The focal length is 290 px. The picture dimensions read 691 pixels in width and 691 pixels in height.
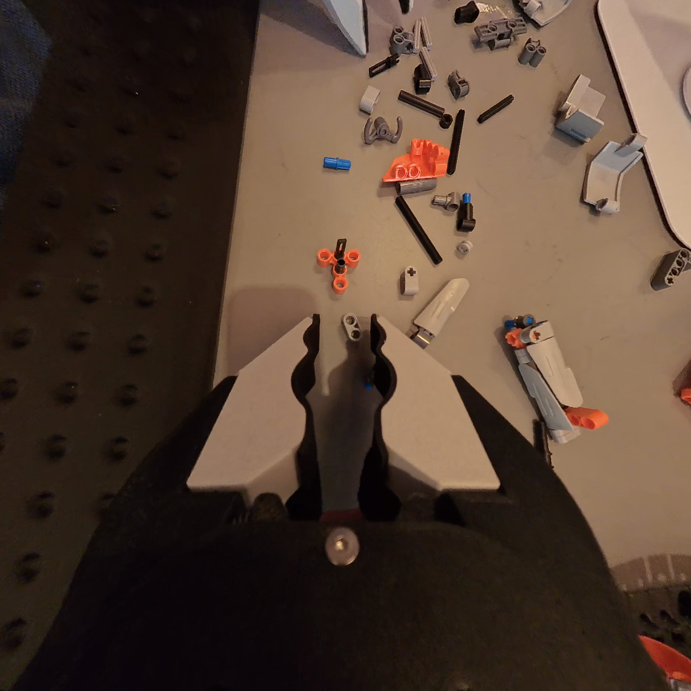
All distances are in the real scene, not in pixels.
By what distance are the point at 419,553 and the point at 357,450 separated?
0.340 feet

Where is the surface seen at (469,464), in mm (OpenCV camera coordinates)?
(29, 27, 67)

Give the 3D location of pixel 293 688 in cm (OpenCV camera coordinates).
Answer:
(-0.6, 4.3, 3.6)

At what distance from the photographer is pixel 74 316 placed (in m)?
0.126

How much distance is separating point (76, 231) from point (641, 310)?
315mm

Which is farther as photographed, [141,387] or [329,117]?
[329,117]

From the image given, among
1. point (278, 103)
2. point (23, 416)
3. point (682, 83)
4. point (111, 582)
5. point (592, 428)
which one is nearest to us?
point (111, 582)

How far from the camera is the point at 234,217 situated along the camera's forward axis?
164mm

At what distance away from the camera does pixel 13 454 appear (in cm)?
11.4

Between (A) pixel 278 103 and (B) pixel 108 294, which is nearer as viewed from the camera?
(B) pixel 108 294

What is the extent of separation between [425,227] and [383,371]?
0.373 feet

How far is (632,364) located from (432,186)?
16.2cm

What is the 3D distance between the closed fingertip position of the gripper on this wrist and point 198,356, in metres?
0.074

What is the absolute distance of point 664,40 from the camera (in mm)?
221

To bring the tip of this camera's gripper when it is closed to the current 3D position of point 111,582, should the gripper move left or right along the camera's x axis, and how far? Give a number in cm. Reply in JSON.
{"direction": "left", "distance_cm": 3.9}

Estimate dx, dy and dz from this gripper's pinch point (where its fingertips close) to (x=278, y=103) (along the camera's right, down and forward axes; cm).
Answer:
(-4.2, -13.5, 2.7)

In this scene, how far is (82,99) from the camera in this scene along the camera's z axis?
0.142 meters

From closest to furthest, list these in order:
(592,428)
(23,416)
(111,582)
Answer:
1. (111,582)
2. (23,416)
3. (592,428)

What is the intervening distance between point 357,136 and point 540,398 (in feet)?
0.620

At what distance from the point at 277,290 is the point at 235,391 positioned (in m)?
0.086

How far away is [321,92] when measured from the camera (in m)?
0.184

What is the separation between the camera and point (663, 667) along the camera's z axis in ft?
0.416

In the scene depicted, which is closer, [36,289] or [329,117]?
[36,289]

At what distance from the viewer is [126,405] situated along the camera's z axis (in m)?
0.122

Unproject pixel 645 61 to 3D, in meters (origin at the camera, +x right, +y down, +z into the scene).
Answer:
(0.223, -0.211, 0.216)

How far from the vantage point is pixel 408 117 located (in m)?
0.189

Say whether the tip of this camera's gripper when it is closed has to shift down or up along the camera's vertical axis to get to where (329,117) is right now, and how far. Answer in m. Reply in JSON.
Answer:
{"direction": "up", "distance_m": 0.128}
